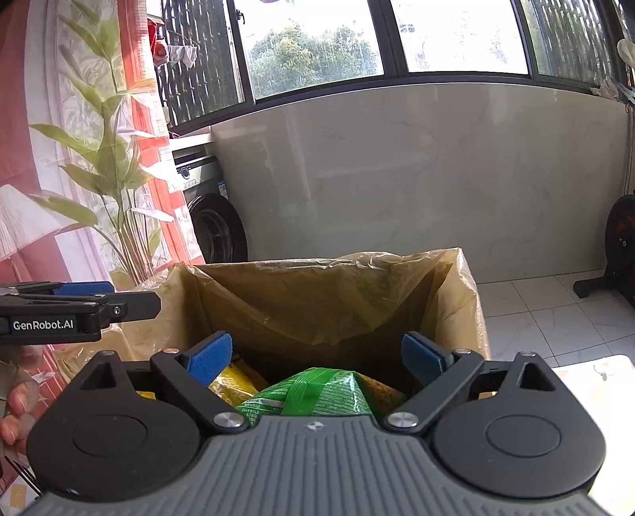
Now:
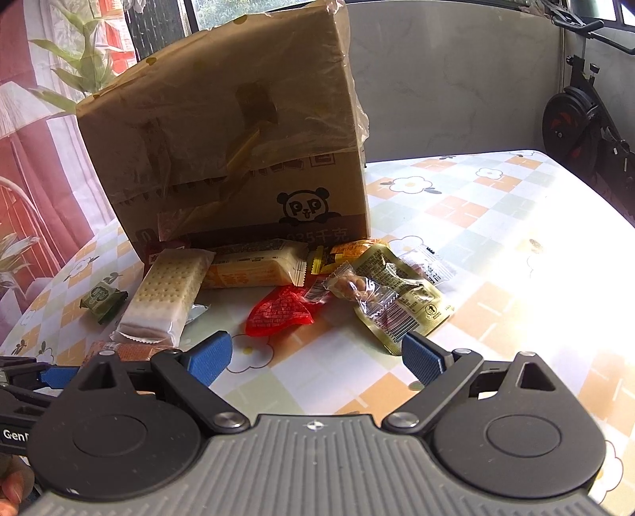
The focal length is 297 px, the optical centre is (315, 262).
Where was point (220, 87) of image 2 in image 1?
out of view
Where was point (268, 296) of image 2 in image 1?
out of view
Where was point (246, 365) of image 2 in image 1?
out of view
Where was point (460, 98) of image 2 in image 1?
[528, 199]
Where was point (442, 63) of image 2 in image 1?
[513, 159]
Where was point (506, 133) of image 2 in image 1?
[569, 236]
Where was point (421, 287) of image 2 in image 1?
out of view
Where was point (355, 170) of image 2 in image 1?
out of view
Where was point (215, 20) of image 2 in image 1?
[270, 87]
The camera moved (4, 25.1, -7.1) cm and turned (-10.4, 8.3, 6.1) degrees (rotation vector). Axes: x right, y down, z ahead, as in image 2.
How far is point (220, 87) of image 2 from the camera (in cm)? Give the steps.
In image 1: out of view, so can't triangulate
Depth ≈ 19.7 cm
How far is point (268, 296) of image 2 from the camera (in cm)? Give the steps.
In image 1: out of view, so can't triangulate
Depth ≈ 24.3 cm
